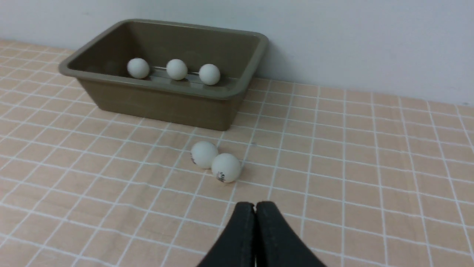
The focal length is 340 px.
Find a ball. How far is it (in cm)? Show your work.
Position in the image: (226, 168)
Endpoints: (211, 167), (240, 167)
Apparent size = 240 - 211 = 29 px
Physical size ≈ 4.0 cm
Depth = focal length × physical size / apparent size = 340 × 4.0 / 29 = 46.9 cm
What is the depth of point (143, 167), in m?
0.49
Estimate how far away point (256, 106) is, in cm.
60.6
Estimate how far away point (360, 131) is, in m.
0.55
